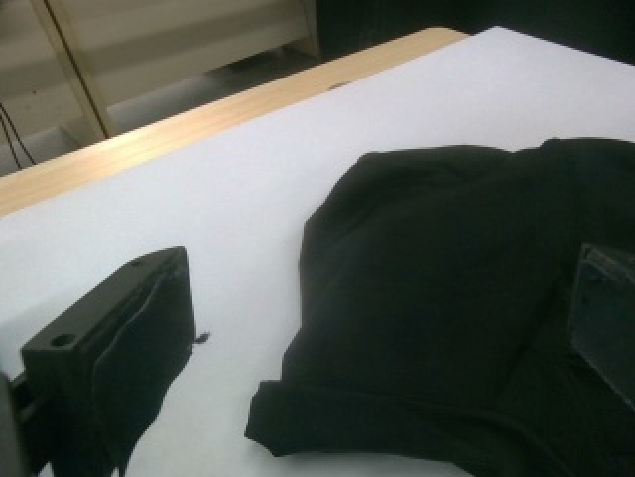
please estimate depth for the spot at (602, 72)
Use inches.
17.9 in

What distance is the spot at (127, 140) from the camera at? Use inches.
17.4 in

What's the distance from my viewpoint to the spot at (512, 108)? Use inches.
16.0 in

